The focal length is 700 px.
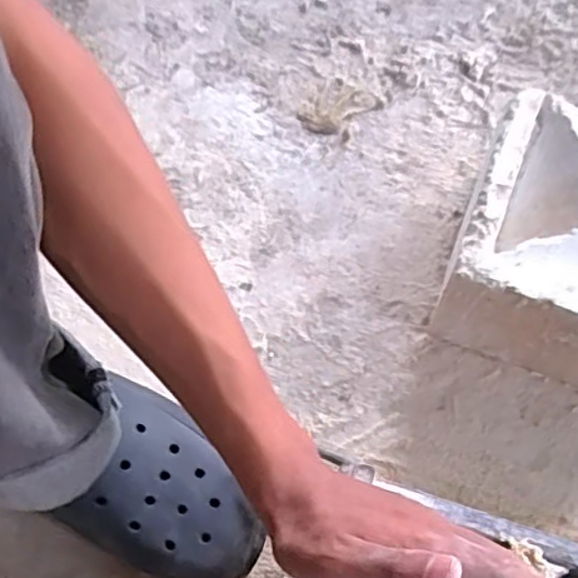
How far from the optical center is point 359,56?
713 millimetres

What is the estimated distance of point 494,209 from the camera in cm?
51.7

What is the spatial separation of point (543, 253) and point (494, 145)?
0.09m

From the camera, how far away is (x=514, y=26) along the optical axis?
735mm

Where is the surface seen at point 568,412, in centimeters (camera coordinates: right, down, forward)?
(22.8, 10.2, 55.4)

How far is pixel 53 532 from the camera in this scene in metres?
0.52

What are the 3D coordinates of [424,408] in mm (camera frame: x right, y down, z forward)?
(111, 99, 559)

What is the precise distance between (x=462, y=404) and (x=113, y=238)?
33.2cm

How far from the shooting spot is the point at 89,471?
15.64 inches

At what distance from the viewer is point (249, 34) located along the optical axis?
0.73 m

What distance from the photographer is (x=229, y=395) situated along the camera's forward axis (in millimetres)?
344

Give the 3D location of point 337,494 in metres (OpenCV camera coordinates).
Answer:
(0.024, 0.104, 0.340)

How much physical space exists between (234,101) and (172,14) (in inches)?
4.45

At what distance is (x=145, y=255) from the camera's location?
340 millimetres

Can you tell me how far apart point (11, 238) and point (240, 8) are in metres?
0.56

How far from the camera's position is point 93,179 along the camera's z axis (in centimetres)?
33.5
